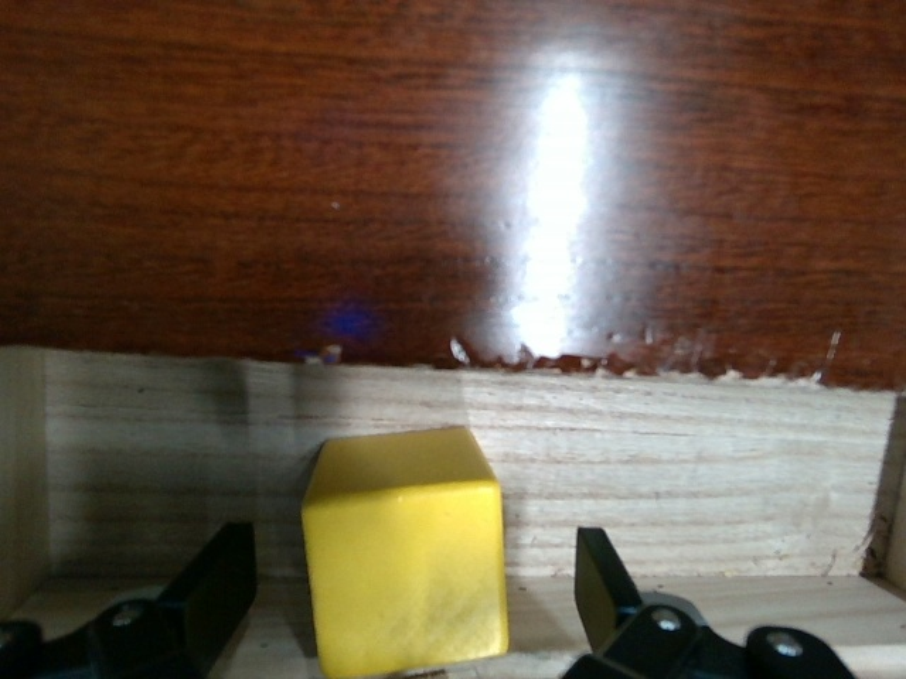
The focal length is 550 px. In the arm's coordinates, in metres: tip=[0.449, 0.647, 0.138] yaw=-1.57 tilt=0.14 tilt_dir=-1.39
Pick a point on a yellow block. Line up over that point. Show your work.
Yellow block: pixel (406, 549)
Going straight down, the gripper lands at: (420, 540)
Error right in the picture ≈ -0.005 m
Error up in the picture ≈ 0.011 m
Picture right, in the arm's axes = (cos(yaw), sin(yaw)) = (cos(-1.57), sin(-1.57)) = (0.001, -1.000)
Picture up, in the arm's axes = (-sin(yaw), cos(yaw)) = (1.000, 0.001)
Move = error right × picture right + error up × picture up = -0.005 × (0.001, -1.000) + 0.011 × (1.000, 0.001) = (0.011, 0.005) m
New position = tip + move = (0.449, 0.647) + (0.011, 0.005) = (0.460, 0.652) m
Distance to move = √(0.011² + 0.005²) = 0.012 m
Lined up already (within 0.02 m)? 0.012 < 0.02, so yes
